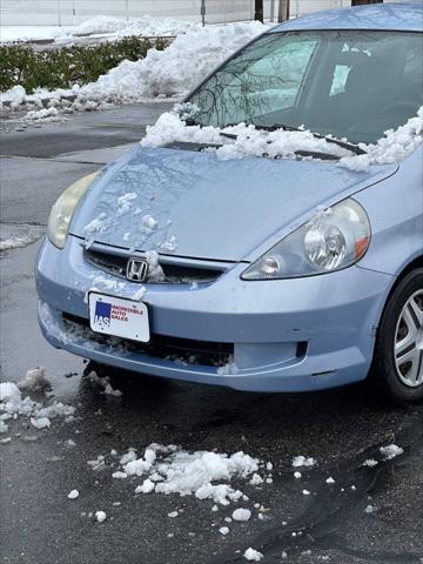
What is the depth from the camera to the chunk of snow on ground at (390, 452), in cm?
382.2
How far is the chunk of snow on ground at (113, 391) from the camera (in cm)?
444.3
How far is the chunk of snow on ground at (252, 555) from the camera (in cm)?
312.1
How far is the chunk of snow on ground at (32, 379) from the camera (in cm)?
450.8
